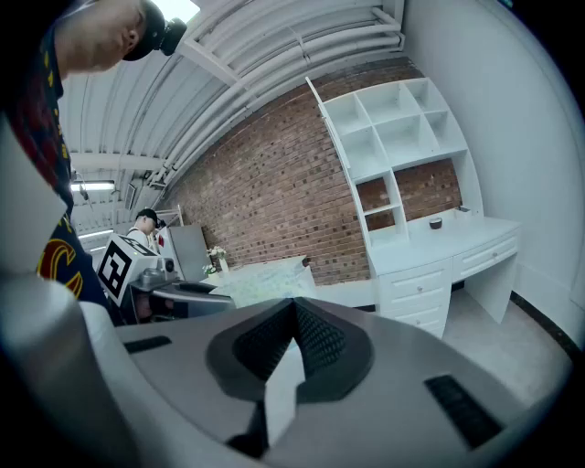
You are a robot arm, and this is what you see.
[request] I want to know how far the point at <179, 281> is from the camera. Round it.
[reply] 18 centimetres.
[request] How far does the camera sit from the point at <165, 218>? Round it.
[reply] 223 centimetres.
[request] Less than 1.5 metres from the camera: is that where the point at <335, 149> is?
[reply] Yep.
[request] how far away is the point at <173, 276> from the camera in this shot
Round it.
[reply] 18 centimetres.
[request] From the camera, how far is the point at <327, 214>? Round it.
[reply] 129 centimetres.
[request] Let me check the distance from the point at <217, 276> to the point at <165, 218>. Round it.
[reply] 206 centimetres.
